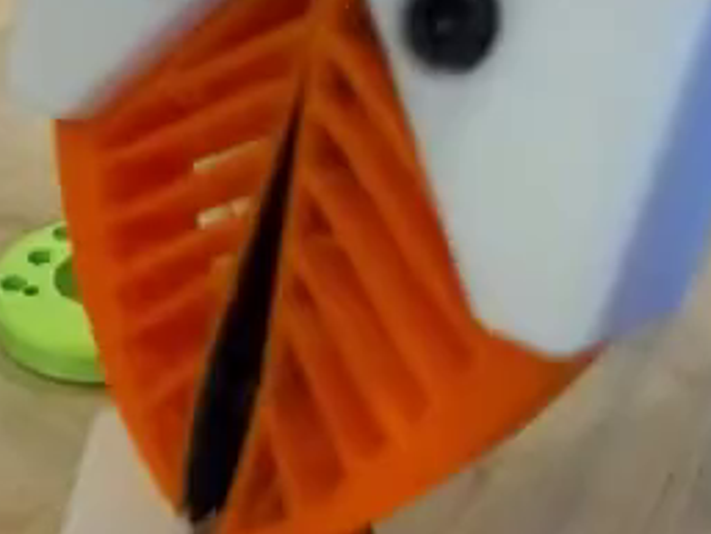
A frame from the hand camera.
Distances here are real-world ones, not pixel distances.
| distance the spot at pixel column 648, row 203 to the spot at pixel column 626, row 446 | 0.314 m |
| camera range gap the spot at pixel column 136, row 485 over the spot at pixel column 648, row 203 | 0.058 m |
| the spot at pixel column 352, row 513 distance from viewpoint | 0.141 m |
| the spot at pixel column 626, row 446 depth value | 0.400 m |
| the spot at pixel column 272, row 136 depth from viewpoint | 0.143 m |
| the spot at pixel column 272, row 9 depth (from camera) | 0.139 m |
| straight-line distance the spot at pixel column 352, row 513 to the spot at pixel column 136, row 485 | 0.043 m |
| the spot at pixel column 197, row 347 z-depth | 0.155 m |
